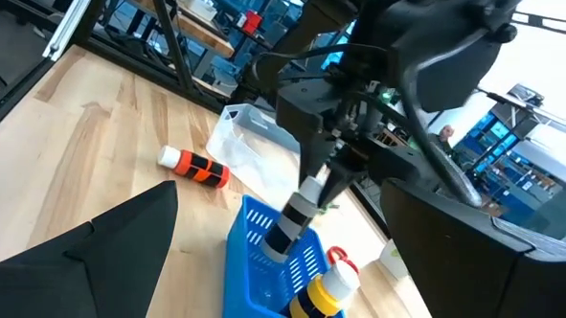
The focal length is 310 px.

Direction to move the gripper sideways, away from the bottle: right.
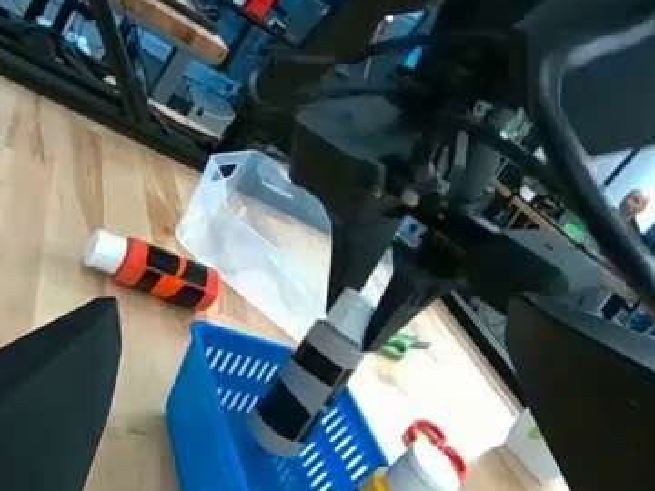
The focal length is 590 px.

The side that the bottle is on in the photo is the left.
